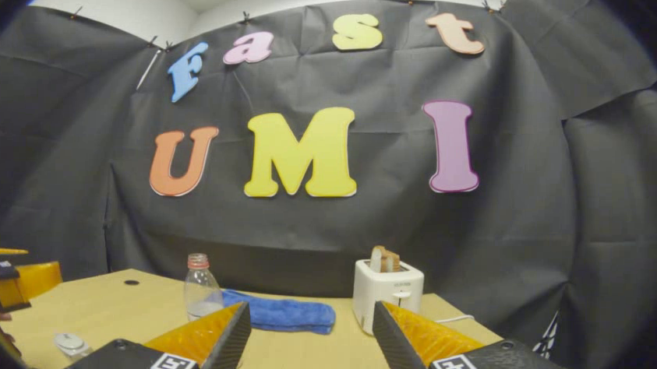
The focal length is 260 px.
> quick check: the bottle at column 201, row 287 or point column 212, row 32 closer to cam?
bottle at column 201, row 287
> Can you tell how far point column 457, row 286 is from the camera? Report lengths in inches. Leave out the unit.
25.6
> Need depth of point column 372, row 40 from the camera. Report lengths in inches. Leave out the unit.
32.2
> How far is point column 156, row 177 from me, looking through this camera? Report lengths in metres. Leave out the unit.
0.929
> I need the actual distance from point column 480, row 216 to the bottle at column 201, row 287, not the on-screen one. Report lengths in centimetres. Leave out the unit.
72.4
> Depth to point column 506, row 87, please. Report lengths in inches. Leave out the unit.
26.0
